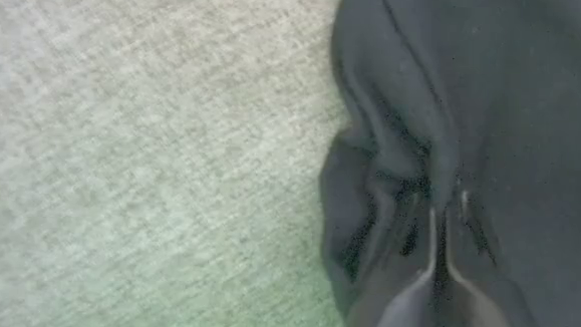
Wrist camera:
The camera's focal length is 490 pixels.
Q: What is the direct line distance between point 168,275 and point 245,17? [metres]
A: 0.057 metres
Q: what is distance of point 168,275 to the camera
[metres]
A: 0.114 metres
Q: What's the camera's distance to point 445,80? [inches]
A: 4.2 inches
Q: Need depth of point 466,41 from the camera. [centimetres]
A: 10.8 centimetres
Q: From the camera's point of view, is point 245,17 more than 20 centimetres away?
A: no
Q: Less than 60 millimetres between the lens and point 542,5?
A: no
